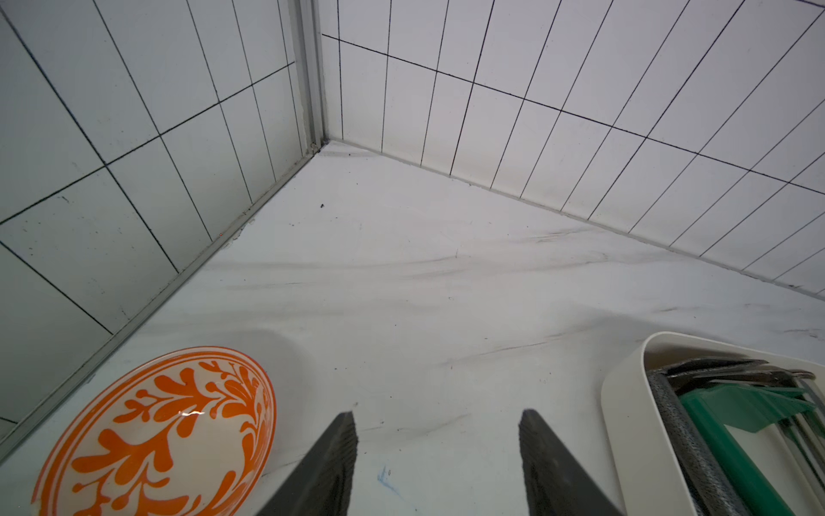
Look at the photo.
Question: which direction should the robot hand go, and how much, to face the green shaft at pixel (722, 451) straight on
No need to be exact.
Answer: 24 cm right, 15 cm down.

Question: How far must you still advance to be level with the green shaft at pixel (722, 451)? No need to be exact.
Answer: 8 cm.

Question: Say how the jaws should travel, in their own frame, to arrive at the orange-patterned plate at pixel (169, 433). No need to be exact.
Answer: 18 cm left, 10 cm down, 7 cm forward.

